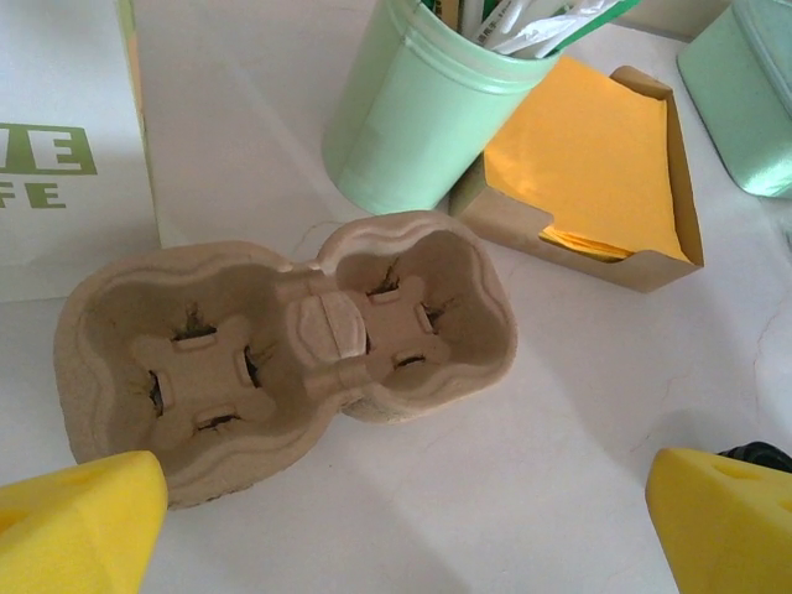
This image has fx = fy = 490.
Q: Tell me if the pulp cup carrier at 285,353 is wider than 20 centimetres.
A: no
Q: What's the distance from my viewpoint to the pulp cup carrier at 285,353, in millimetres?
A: 223 millimetres
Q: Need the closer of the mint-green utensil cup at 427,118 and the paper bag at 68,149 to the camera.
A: the paper bag
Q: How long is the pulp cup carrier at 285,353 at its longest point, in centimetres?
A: 20.9 centimetres
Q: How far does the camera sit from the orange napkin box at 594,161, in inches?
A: 16.4 inches
